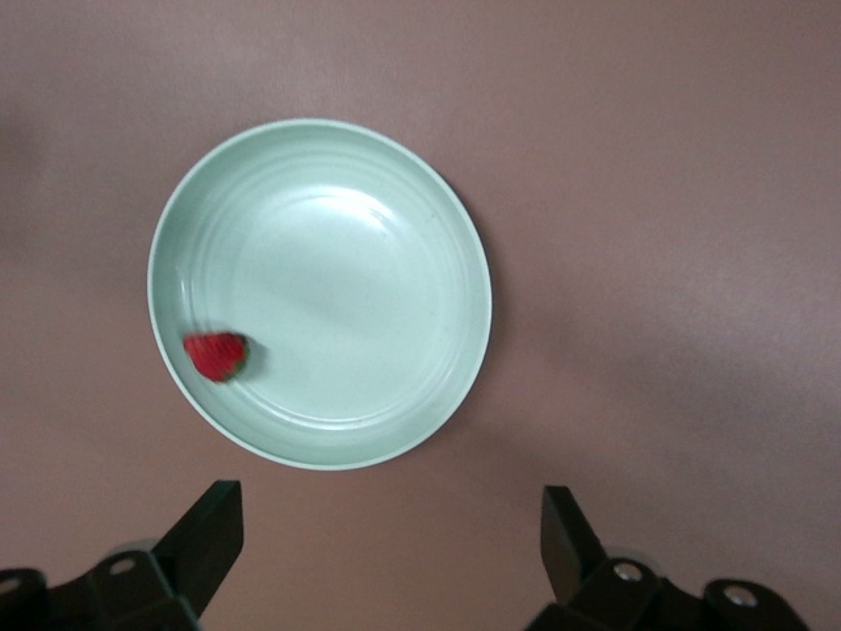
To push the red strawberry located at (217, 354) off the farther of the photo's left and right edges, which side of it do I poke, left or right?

left

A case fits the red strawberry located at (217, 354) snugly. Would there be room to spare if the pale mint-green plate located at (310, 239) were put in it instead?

no

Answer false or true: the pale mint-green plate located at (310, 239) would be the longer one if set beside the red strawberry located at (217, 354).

true

